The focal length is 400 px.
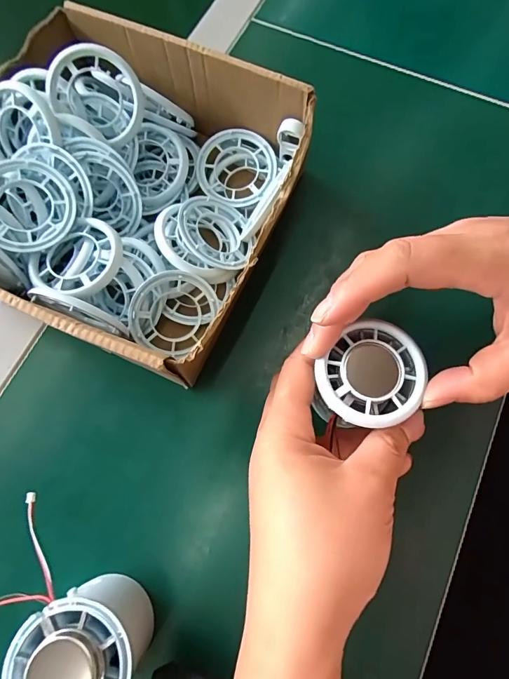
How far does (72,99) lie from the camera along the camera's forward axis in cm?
25.4

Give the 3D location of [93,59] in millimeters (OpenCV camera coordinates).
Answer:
(-99, -172, 243)

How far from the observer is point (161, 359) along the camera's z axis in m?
0.194

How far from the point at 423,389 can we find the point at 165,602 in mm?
191

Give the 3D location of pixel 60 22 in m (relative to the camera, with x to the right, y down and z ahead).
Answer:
(-0.131, -0.215, 0.268)

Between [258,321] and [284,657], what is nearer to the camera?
[284,657]

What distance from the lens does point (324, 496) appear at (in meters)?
0.171

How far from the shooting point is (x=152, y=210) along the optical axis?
0.280m

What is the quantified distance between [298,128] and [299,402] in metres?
0.178

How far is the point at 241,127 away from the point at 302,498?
0.256 meters

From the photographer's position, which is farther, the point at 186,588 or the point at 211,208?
the point at 211,208

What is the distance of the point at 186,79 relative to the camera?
0.273m

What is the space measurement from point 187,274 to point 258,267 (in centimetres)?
4.8

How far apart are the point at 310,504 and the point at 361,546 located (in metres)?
0.026

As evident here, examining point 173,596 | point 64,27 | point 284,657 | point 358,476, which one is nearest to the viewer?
point 284,657

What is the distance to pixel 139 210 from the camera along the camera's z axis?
26.4 cm

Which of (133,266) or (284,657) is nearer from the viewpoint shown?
(284,657)

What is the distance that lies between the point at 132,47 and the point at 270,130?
10.7 cm

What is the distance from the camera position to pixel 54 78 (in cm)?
24.4

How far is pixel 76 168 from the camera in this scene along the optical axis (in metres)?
0.243

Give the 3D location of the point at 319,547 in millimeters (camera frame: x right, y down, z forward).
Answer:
(26, 84, 161)

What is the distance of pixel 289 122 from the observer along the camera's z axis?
25.7 cm

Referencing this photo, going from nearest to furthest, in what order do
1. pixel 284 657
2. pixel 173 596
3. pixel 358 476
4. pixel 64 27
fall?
pixel 284 657 → pixel 358 476 → pixel 173 596 → pixel 64 27
